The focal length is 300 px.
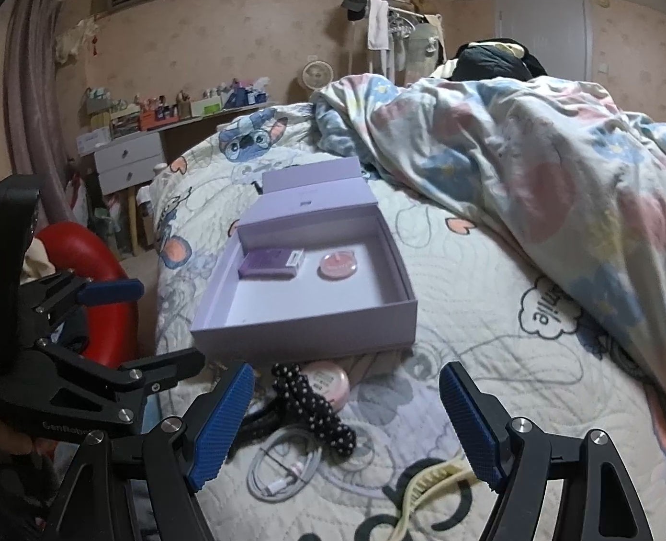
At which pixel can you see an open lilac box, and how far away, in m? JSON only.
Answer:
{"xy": [304, 328], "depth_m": 0.262}

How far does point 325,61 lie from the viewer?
5.876 feet

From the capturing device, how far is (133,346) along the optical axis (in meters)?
0.717

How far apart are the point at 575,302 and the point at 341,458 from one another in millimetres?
355

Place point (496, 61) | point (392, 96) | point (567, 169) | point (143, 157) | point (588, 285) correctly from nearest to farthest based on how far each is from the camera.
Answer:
point (588, 285), point (567, 169), point (496, 61), point (392, 96), point (143, 157)

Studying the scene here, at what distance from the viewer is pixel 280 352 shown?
0.279 metres

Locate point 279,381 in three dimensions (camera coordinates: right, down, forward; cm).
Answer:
(-4.6, 9.3, 23.4)

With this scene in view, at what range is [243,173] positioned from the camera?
2.463 ft

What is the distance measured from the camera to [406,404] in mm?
245

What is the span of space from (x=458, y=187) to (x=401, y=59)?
176.6 cm

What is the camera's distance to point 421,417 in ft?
0.763

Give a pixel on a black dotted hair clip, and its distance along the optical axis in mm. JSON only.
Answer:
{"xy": [315, 410], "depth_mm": 217}

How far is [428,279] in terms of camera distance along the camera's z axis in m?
0.362

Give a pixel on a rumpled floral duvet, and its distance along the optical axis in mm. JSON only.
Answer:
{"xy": [568, 172], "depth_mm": 287}

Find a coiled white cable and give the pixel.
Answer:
(284, 469)

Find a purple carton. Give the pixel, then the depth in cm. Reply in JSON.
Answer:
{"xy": [269, 263], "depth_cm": 41.1}

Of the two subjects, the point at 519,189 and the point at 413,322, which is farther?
the point at 519,189

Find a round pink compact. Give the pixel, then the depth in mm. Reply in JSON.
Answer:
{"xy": [337, 265], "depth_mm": 394}

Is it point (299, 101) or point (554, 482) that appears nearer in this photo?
point (554, 482)

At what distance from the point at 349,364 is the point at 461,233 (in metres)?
0.288

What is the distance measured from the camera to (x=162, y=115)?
56.97 inches

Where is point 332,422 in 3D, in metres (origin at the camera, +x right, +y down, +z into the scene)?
(-0.001, 0.121, 0.213)

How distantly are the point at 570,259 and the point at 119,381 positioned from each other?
448 mm
